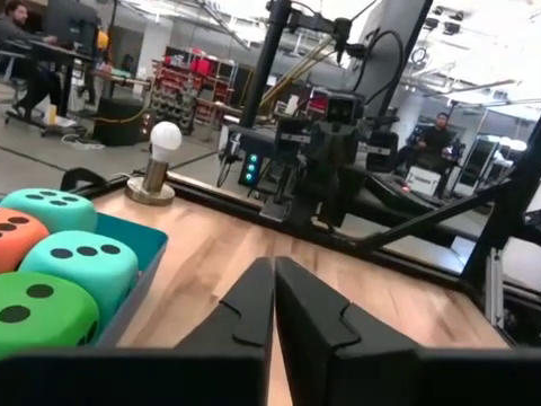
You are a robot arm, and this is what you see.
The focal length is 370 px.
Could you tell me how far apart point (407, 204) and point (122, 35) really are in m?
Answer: Point (122, 35) lies at a distance from point (407, 204) of about 4.93 m.
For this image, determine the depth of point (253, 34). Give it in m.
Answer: Point (253, 34) lies at roughly 4.64 m from the camera.
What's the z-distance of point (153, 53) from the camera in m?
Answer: From the look of it, point (153, 53) is 4.78 m from the camera.
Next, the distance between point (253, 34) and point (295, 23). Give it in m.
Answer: Going straight from point (253, 34) to point (295, 23) covers 3.90 m.
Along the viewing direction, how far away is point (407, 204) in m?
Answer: From the look of it, point (407, 204) is 1.03 m from the camera.
